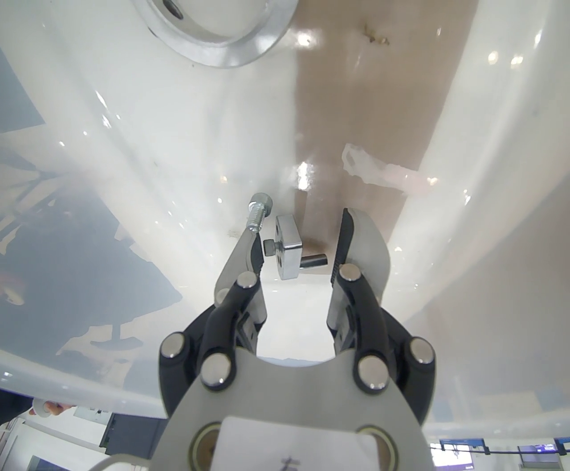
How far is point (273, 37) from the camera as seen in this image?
6.1 cm

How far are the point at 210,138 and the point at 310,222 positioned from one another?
7.1cm

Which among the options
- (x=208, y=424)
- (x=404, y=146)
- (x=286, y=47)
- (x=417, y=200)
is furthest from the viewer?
(x=417, y=200)

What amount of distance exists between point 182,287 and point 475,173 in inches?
9.22

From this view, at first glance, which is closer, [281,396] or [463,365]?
[281,396]

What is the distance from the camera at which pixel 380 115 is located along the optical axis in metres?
0.085

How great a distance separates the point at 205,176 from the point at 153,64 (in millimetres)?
50

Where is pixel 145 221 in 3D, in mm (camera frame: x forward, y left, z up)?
(135, 97, 2)

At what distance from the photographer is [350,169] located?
104mm

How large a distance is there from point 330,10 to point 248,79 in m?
0.034

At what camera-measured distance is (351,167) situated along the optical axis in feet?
0.338

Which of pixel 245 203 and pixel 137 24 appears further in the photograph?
pixel 245 203

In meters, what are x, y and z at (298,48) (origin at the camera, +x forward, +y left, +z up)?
(0.071, -0.002, 0.059)

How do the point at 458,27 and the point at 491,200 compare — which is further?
the point at 491,200

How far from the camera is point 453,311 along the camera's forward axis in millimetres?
155

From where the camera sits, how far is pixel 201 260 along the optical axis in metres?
0.166

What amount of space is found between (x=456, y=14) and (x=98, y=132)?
148 mm

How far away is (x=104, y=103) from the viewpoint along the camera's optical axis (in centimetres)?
8.4

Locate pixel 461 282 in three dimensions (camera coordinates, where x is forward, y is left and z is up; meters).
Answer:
(0.155, -0.123, -0.043)

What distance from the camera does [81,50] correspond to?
0.229 feet

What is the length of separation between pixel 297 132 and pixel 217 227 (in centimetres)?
8.0

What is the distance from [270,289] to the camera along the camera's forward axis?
0.648ft

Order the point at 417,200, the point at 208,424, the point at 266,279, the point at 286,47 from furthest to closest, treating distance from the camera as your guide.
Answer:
the point at 266,279 > the point at 417,200 > the point at 286,47 > the point at 208,424
